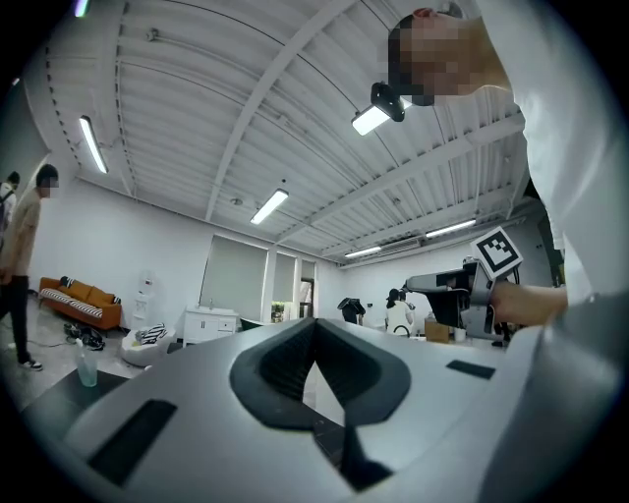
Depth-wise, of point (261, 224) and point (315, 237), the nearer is point (261, 224).
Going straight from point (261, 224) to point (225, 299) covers 7 feet.
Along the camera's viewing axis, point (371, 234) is 13 feet out.
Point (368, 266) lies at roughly 17 feet from the camera.
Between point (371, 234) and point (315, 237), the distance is 5 feet.
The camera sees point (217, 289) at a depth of 10 feet.
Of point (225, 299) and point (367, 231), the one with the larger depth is point (367, 231).
